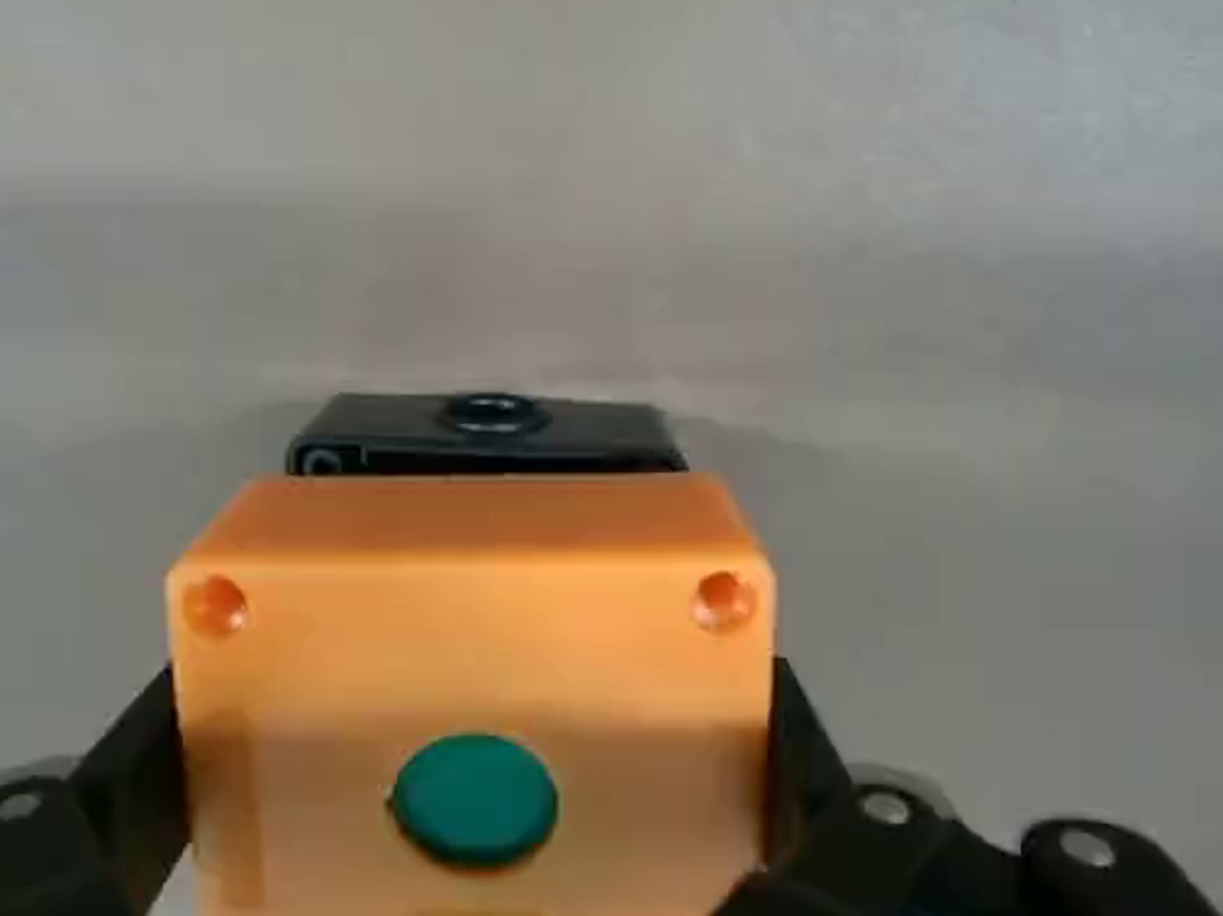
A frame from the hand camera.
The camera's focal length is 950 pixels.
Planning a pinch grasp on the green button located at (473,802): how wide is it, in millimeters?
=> Side to side, the width of the green button located at (473,802) is about 20 mm.
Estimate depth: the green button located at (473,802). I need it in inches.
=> The distance from the camera to the green button located at (473,802) is 5 in.
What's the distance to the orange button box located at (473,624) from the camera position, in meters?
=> The orange button box located at (473,624) has a depth from the camera of 0.12 m.
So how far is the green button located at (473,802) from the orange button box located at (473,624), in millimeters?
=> A straight line from the green button located at (473,802) to the orange button box located at (473,624) would be 24 mm long.
